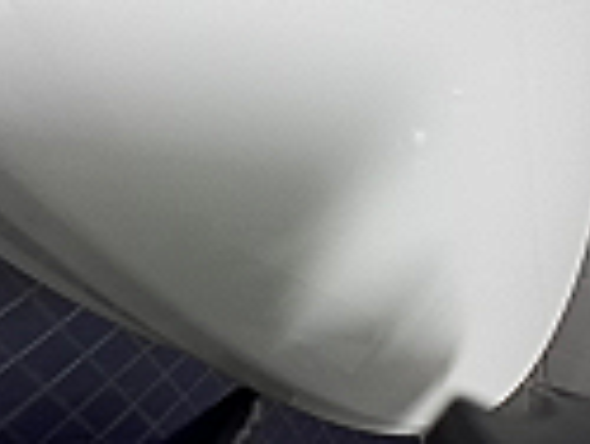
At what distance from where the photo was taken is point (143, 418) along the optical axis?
57.4 centimetres

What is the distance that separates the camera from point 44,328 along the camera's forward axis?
489 millimetres

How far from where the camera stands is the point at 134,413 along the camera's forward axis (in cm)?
56.6

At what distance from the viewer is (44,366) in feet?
1.61

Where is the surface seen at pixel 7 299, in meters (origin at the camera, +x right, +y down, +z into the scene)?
(-0.309, 0.084, 0.464)

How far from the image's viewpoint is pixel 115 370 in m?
0.54

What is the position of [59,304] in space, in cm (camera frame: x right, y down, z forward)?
(-27.2, 9.6, 49.7)

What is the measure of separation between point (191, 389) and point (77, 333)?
0.19 m

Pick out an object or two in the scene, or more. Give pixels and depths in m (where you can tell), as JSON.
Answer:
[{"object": "dark tiled floor", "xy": [21, 356], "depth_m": 0.476}, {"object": "toilet", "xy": [280, 177]}]

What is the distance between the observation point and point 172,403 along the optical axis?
0.60m

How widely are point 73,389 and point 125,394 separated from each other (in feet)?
0.21

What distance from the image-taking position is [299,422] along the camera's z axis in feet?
2.54

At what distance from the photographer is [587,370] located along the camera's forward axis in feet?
1.87
